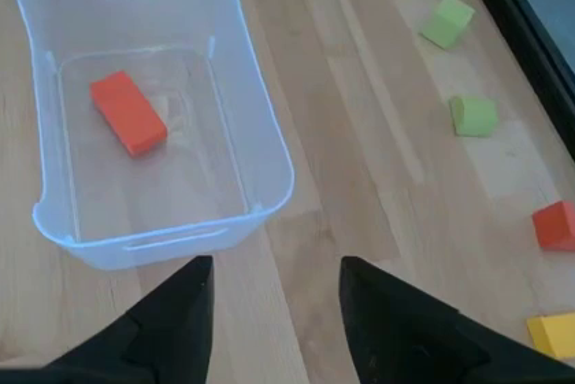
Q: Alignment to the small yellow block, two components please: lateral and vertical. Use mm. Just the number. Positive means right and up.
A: 228, -135
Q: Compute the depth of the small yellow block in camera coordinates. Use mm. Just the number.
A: 311
